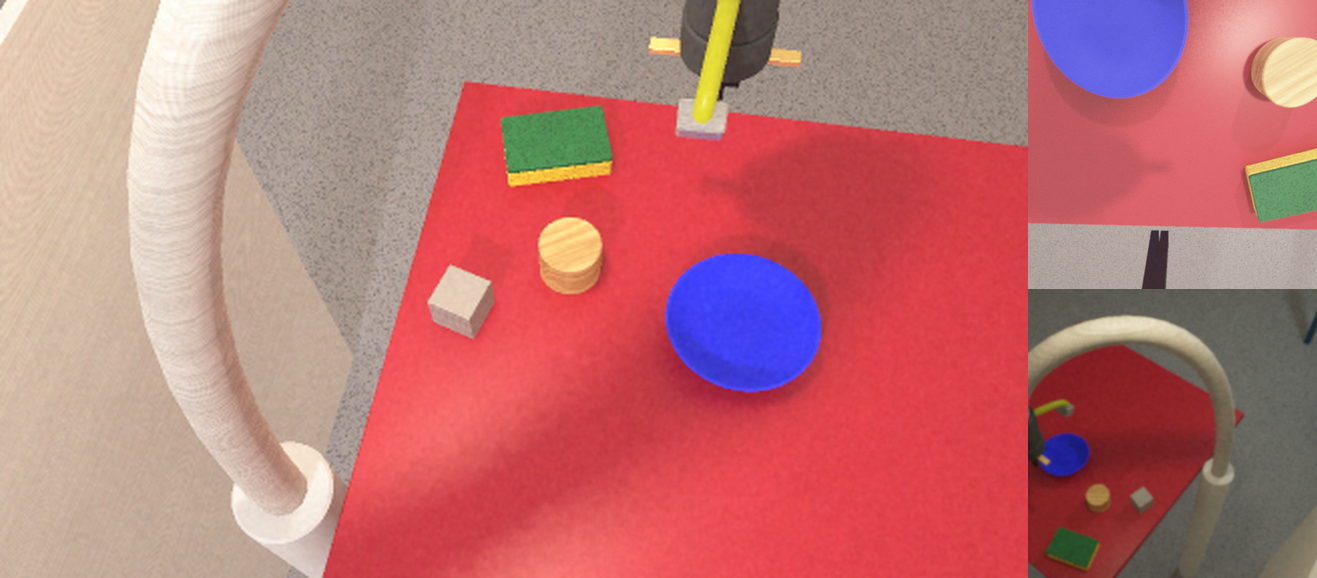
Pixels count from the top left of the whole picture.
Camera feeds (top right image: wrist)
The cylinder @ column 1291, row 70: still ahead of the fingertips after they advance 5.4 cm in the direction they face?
Yes

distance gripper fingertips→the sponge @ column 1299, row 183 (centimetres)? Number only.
21.5

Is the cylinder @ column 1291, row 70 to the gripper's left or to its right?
right

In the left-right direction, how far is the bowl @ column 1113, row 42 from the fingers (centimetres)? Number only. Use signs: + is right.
-5.7

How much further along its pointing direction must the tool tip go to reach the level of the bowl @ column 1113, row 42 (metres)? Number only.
0.173

